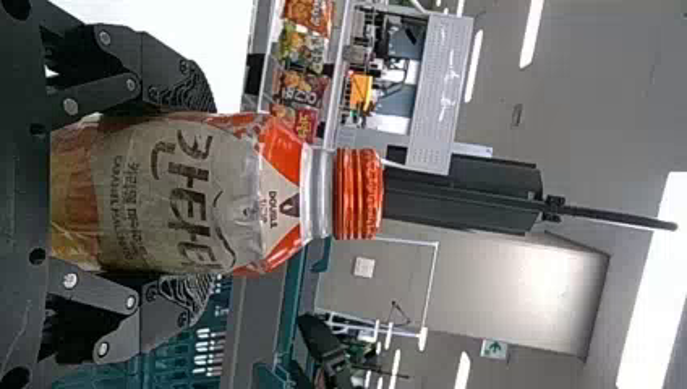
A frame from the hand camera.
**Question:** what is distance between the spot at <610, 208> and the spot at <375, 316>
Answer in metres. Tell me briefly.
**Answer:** 1.77m or so.

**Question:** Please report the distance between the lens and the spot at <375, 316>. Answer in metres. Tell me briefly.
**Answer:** Approximately 2.39m.

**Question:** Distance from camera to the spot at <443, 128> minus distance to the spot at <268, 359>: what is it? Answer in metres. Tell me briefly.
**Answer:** The spot at <443, 128> is 1.25m farther back.

